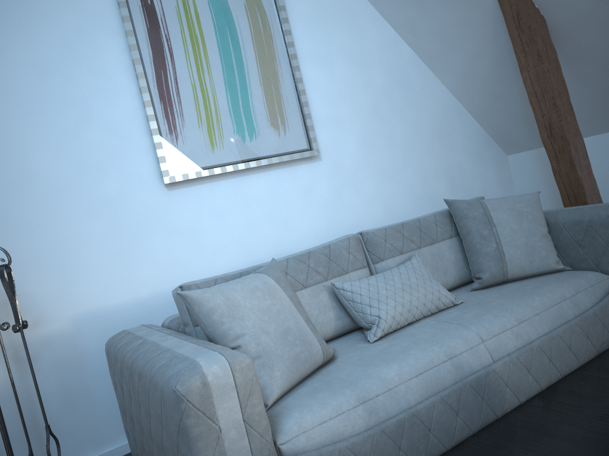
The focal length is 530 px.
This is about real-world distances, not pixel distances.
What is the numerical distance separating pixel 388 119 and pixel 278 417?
2.35 meters

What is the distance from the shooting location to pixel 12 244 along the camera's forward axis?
235 cm

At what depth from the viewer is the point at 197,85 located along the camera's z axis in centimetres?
281

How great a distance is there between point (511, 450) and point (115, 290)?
6.05ft

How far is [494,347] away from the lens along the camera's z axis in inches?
81.4

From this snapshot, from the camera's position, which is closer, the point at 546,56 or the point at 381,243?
the point at 381,243

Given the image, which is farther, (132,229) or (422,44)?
(422,44)

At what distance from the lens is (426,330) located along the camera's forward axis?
7.13 ft

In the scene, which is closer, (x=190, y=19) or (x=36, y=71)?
(x=36, y=71)

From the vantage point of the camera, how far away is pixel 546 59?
2945mm

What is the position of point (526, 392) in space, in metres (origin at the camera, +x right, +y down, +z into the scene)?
(0.87, 0.65, 2.07)

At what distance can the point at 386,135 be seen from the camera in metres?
3.50

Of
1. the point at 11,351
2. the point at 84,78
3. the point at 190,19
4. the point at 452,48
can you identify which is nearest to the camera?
the point at 11,351

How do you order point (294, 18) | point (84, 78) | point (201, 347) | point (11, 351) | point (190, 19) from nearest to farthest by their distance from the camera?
point (201, 347) → point (11, 351) → point (84, 78) → point (190, 19) → point (294, 18)

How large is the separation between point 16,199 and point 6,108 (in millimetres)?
413

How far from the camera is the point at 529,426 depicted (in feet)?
6.23

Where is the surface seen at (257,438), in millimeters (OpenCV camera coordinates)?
(-133, 594, 1485)

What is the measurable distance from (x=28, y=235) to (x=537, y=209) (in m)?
2.49

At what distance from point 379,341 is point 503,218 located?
1.01m

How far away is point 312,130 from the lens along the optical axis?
3157 mm

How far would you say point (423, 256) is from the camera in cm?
268

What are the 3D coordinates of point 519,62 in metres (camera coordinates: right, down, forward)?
(1.24, -0.96, 3.04)

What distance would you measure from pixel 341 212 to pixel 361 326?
43.9 inches
